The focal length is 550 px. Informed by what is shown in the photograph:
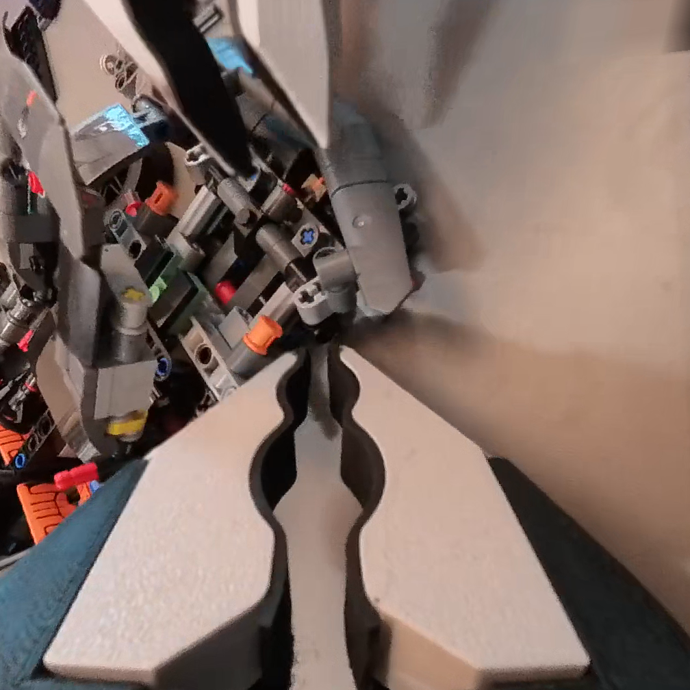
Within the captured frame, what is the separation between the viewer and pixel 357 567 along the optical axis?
7.2 cm

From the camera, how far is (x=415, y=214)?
0.16m

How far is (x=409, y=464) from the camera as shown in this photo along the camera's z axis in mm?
92

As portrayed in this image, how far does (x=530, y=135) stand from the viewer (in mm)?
145

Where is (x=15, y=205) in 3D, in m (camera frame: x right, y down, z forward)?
(-0.082, -0.033, 0.138)

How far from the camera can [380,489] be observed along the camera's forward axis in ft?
0.28

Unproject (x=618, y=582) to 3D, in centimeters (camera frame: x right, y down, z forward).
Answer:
(3.6, 3.2, 7.1)

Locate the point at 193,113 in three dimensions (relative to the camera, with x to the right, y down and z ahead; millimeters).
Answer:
(-35, -50, 130)

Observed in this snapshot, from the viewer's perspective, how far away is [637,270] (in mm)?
125

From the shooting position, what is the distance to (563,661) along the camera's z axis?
0.06m

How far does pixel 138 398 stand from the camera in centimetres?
12.5

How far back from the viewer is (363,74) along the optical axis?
0.579ft
